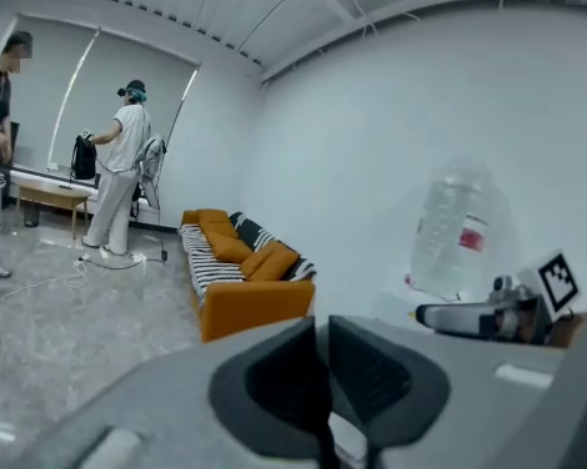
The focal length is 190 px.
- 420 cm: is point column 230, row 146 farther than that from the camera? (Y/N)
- N
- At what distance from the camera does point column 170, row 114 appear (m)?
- 2.157 m
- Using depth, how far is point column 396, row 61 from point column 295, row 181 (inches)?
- 48.0 in
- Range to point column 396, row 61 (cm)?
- 89.1 cm
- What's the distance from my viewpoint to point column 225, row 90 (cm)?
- 231.8 cm
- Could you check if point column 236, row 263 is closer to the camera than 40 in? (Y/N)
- N
